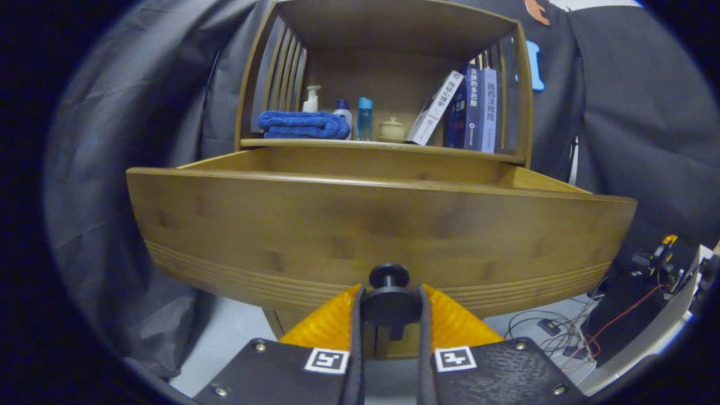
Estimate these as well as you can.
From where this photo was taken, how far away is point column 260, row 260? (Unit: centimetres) Approximately 16.3 cm
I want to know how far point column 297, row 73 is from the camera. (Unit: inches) Approximately 24.0 in
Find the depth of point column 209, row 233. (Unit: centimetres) Approximately 16.3 cm
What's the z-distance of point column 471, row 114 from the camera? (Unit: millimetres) Approximately 488 mm
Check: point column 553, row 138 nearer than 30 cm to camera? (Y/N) N
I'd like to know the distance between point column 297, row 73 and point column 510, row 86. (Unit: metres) Approximately 0.651 m
